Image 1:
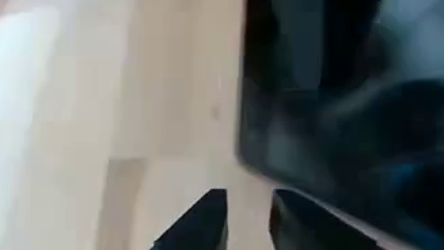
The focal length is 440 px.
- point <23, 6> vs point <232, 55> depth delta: 68 mm
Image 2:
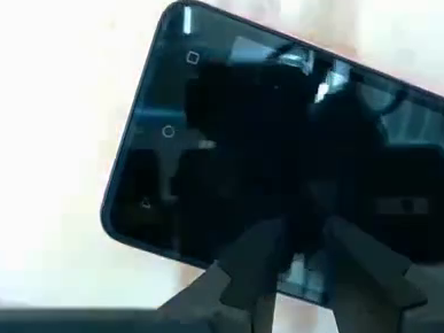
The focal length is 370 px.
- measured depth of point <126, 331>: 36 mm
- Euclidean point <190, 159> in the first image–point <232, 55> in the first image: 56 mm
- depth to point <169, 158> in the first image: 193 mm
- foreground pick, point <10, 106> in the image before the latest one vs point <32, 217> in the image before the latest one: Point <32, 217> in the image before the latest one
